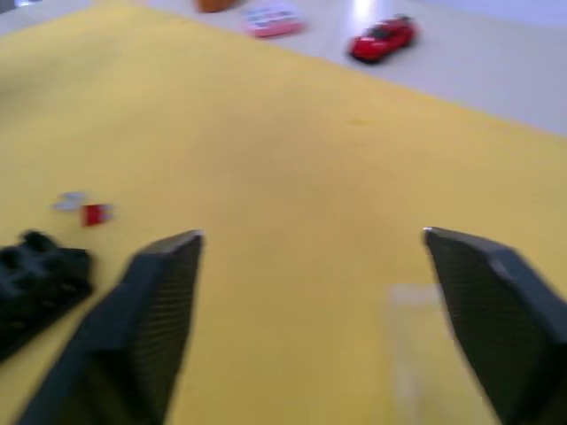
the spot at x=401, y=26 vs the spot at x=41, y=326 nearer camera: The spot at x=41, y=326.
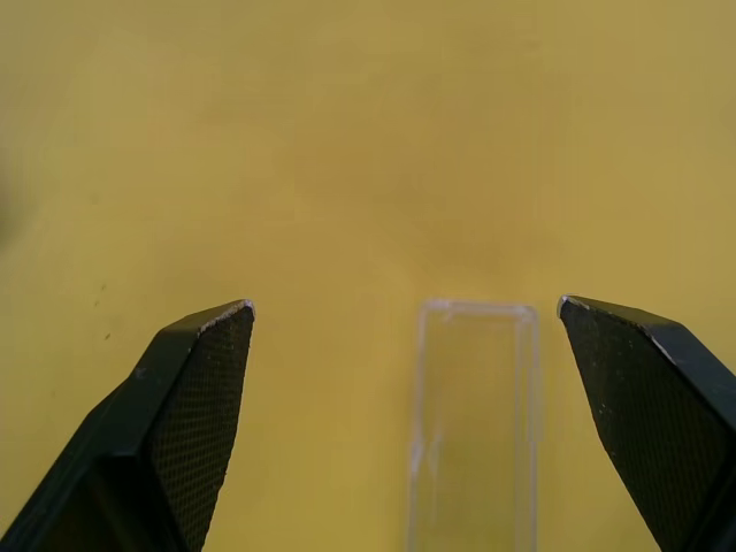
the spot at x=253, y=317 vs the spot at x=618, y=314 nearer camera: The spot at x=618, y=314.
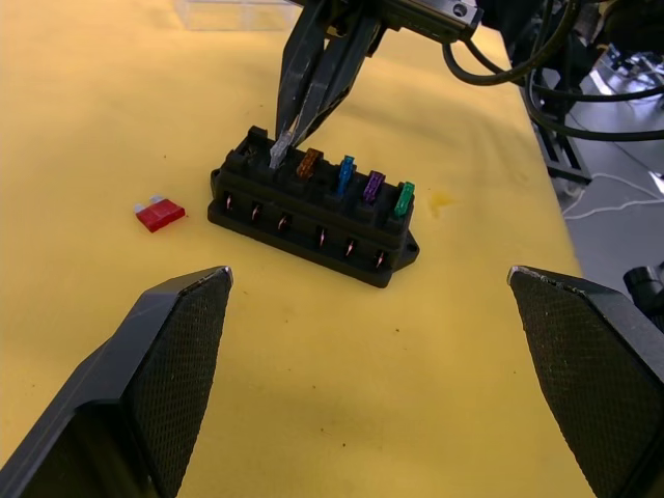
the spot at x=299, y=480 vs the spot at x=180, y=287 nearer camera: The spot at x=180, y=287.
